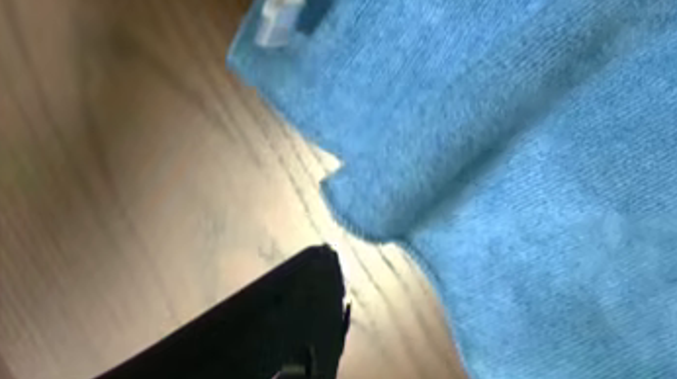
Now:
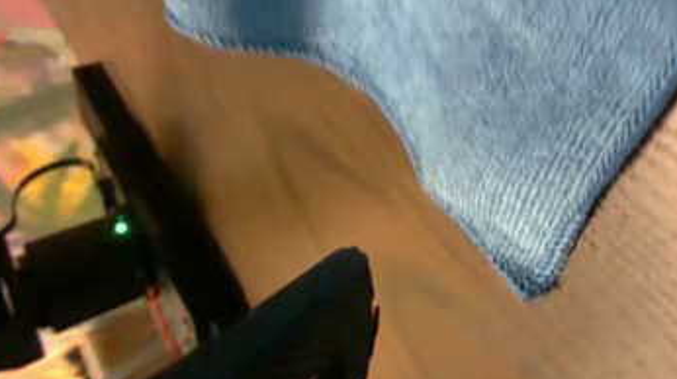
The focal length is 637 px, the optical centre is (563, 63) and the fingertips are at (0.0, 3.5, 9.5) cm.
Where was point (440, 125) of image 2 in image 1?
[512, 338]
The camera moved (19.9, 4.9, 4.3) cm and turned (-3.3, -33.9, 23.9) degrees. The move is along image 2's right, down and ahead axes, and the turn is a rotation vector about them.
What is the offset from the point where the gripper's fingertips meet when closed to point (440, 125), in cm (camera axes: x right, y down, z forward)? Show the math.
Match in image 1: (512, 338)
Lens distortion: small
Without the rotation = (512, 338) rotated by (3.3, 33.9, -23.9) degrees = (1045, 254)
Shift in x = 1045 - 440 = 605 px
Pixels from centre = 1045 - 563 = 482 px
Depth = (focal length × move right - pixels from centre × move ahead) / shift = (637 × 19.9 - 482 × 4.3) / 605 = (12676.3 - 2072.6) / 605 = 10603.7 / 605 = 17.5 cm
Right of the camera = (x - centre x) × depth / focal length = (440 - 563) × 17.5 / 637 = -3.4 cm
Down from the camera = (y - centre y) × depth / focal length = (125 - 63) × 17.5 / 637 = 1.7 cm
Offset = (right, down, depth) - fingertips = (-3.4, 1.7, 17.5) - (0.0, 3.5, 9.5) = (-3.4, -1.8, 8.0) cm
Between the fingers? no
